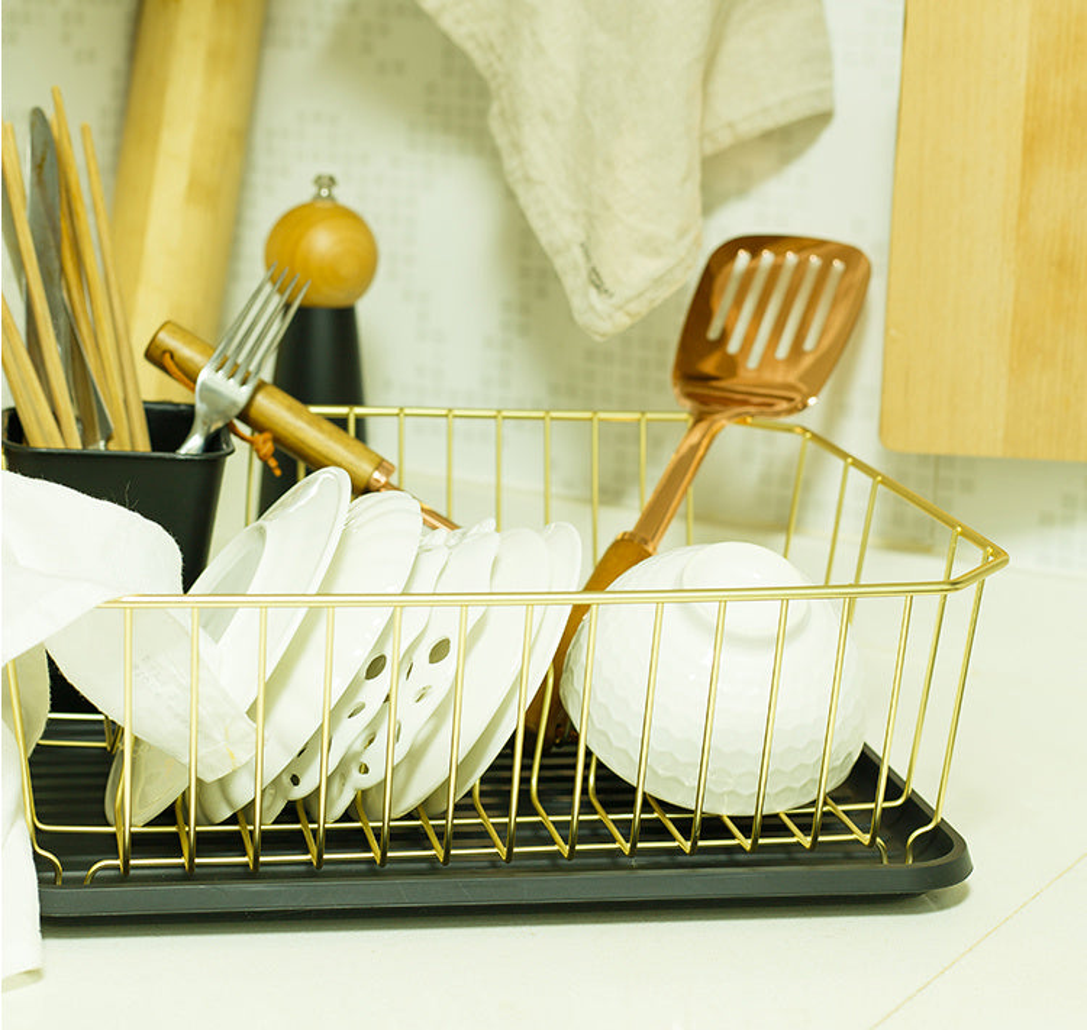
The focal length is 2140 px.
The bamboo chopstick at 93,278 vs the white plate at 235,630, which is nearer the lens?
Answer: the white plate
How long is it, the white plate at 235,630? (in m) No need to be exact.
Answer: 0.16 m
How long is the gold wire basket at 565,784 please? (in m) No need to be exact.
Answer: 0.41 m
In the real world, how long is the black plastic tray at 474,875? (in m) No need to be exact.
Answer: 0.35 m
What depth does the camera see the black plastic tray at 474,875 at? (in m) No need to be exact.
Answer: 0.81 m
